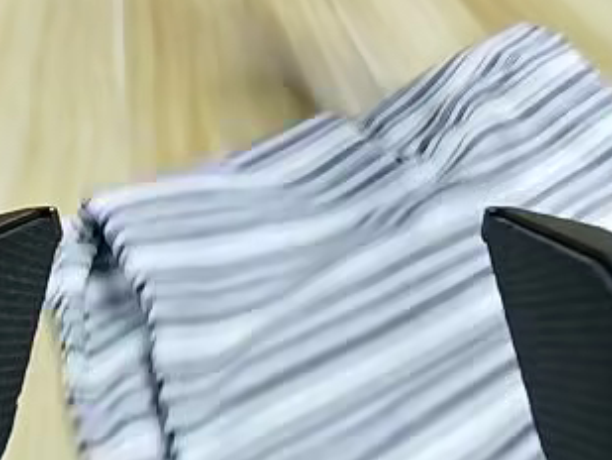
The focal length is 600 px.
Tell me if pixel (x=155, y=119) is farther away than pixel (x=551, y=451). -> yes
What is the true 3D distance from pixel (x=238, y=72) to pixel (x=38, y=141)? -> 11.8 centimetres
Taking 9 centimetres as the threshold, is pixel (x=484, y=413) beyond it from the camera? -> yes
